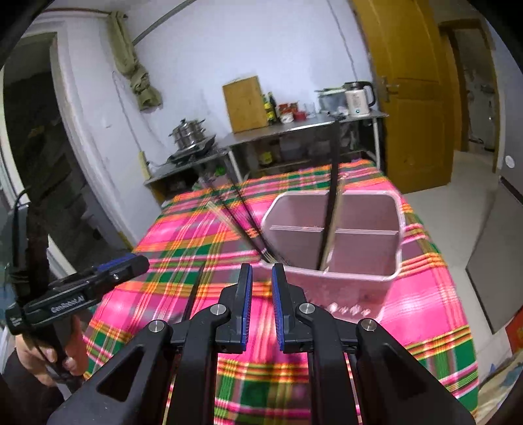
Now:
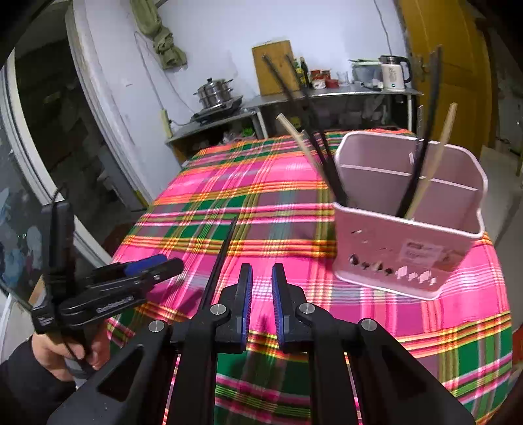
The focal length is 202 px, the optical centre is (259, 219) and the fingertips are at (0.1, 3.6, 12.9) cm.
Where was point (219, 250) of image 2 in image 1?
[190, 293]
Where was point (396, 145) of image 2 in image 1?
[322, 202]
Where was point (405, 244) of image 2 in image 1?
[323, 289]
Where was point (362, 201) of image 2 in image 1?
[291, 255]
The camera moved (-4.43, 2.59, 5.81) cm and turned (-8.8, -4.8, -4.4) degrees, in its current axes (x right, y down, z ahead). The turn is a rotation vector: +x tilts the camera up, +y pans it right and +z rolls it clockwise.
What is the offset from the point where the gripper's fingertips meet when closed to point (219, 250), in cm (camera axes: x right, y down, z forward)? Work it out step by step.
In image 1: (190, 293)
Lens distortion: too large to triangulate
Estimated depth ~ 31.1 cm
Right of the camera = (x - centre x) * depth / focal length = (219 - 259) * 31.1 / 202 = -6.2 cm
Down from the camera = (y - centre y) * depth / focal length = (250 - 219) * 31.1 / 202 = 4.8 cm
From the fingertips = (right, down, depth) - fingertips = (-6.2, 4.8, 31.1) - (0.1, 3.6, 12.9) = (-6.3, 1.2, 18.2) cm
If I closed now, would that point be between the fingertips? no
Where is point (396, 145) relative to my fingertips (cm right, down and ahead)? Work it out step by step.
In image 1: (322, 202)
Lens distortion: too large to triangulate
Estimated depth ~ 16.5 cm
Right of the camera ~ 14.4 cm
Down from the camera ~ -7.8 cm
From the fingertips = (right, down, depth) - fingertips = (14.4, -7.8, 16.5) - (0.1, 3.6, 12.9) = (14.3, -11.4, 3.6) cm
If I closed now, would that point be between the fingertips? no
